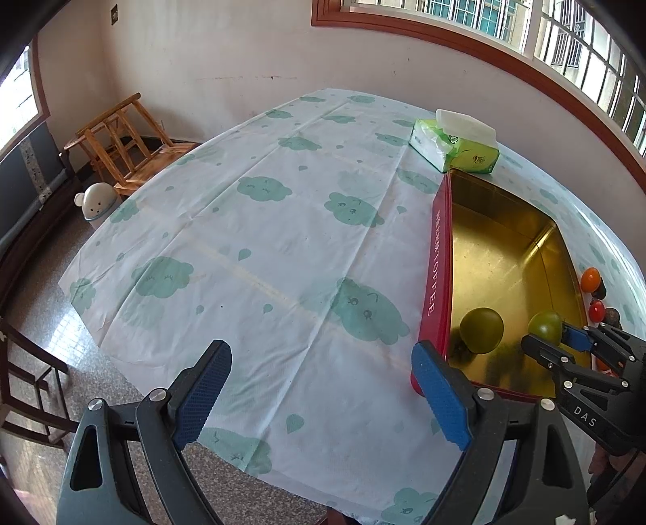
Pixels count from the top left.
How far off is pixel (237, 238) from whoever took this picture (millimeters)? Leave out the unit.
225

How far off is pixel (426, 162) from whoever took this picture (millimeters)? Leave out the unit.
333

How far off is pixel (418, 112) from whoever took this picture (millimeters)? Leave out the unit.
478

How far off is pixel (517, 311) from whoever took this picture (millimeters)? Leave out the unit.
192

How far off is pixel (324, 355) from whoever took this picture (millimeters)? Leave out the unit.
168

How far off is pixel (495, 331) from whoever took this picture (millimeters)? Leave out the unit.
148

